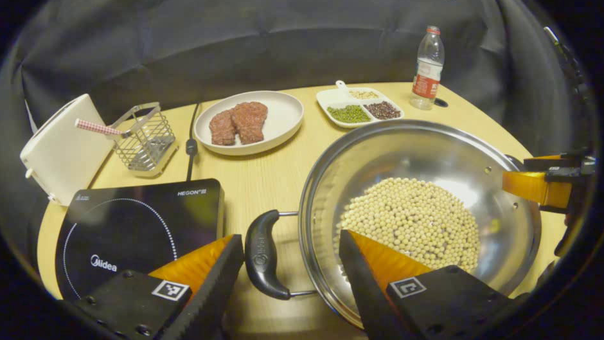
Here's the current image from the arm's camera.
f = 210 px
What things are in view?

Cooktop, metal pot, pale round beans, plate of meat, divided dish, bottle, wire basket, white object, gripper jaws

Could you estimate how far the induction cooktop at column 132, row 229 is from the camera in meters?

0.160

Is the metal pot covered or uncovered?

The metal pot is uncovered.

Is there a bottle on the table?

Yes, there is.

